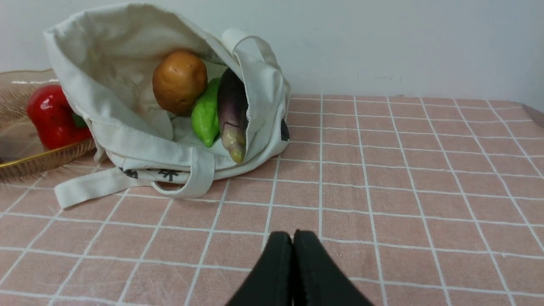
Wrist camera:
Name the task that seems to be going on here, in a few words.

Packing or unpacking groceries

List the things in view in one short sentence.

A pale cloth bag holding a round orange-brown item, a green item and a dark purple elongated item sits beside a woven basket with a red pepper-like item, on a tiled surface with dark gripper fingers in front.

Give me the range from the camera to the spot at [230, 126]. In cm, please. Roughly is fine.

Roughly 39 centimetres.

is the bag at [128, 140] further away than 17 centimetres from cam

Yes.

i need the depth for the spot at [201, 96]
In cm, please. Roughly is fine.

Depth: 46 centimetres.

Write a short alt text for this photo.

Open cloth bag of produce on a tiled surface

